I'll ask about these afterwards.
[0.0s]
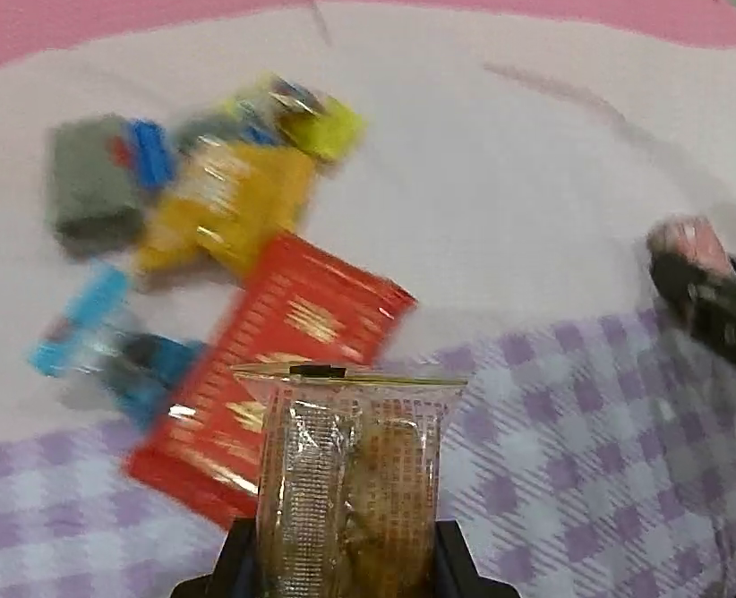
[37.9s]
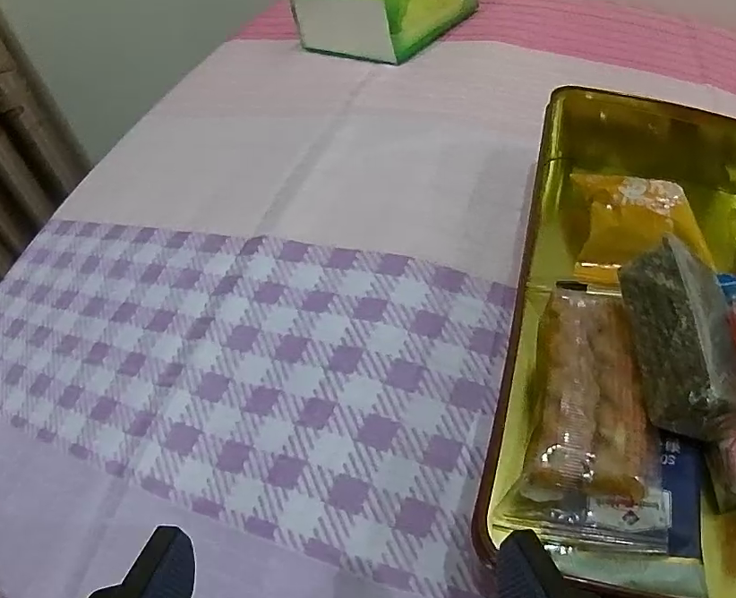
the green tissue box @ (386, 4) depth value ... 0.356 meters
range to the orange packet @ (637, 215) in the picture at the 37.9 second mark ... 0.220 meters
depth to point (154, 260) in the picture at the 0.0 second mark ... 0.198 meters
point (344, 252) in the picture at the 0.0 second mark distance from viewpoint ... 0.226 meters
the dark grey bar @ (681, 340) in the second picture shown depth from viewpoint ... 0.152 meters
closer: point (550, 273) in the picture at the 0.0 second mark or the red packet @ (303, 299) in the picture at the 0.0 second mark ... the red packet @ (303, 299) in the picture at the 0.0 second mark
